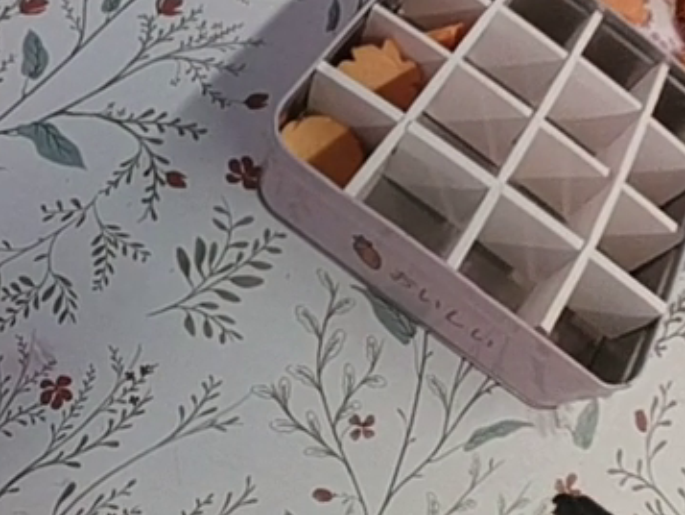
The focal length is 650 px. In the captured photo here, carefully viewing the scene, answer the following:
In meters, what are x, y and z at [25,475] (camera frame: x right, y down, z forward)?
(-0.125, 0.091, 0.233)

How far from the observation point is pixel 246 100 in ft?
1.007

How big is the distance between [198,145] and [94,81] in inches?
2.46

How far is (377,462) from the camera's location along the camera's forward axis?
267mm

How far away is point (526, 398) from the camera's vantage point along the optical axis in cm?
28.6

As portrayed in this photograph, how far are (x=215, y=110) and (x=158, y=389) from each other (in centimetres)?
13.3

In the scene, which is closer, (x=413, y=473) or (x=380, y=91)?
(x=413, y=473)

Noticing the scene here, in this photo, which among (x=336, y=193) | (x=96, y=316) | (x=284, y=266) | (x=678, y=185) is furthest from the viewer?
(x=678, y=185)

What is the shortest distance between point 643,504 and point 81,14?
14.80 inches

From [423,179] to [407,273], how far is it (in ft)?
0.151

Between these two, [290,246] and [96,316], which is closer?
[96,316]

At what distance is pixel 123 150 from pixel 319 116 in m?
0.091

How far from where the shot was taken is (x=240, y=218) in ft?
0.944

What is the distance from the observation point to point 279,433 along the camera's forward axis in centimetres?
26.2

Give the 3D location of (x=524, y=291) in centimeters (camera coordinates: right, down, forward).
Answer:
(8.5, 1.6, 29.8)

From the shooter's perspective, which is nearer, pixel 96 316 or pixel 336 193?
pixel 336 193

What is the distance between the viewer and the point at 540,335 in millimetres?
237

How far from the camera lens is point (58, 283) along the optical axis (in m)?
0.260

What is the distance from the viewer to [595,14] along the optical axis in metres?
0.310

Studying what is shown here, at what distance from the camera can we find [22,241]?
26.2 cm

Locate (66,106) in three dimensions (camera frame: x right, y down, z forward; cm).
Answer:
(-13.1, -7.1, 28.6)

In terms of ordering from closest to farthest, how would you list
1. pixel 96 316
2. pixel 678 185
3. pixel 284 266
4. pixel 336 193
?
pixel 336 193
pixel 96 316
pixel 284 266
pixel 678 185

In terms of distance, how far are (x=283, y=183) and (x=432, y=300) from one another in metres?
0.077
